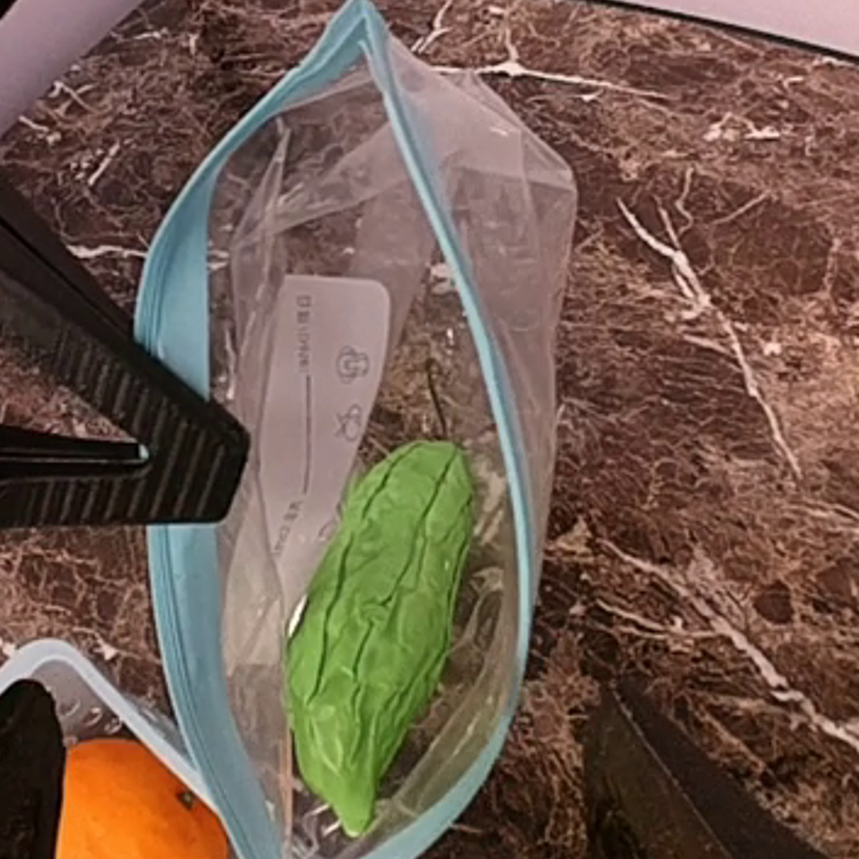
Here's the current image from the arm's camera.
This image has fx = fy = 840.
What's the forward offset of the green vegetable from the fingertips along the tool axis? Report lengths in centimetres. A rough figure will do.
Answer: 8 cm
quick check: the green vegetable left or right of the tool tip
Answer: right
